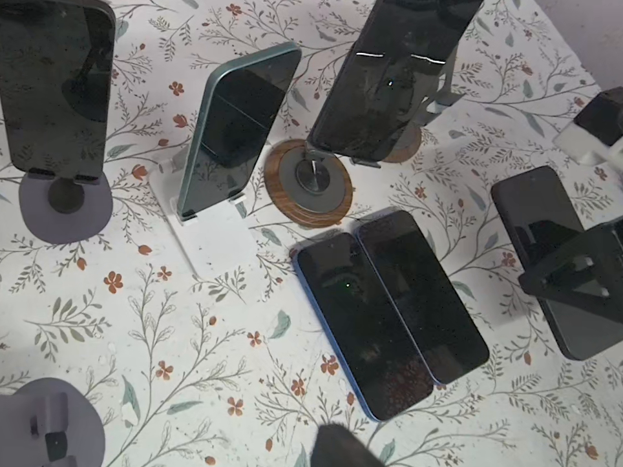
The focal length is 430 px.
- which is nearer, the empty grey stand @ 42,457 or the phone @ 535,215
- the empty grey stand
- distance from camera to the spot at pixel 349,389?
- 0.410 metres
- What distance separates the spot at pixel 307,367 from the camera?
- 0.399 metres
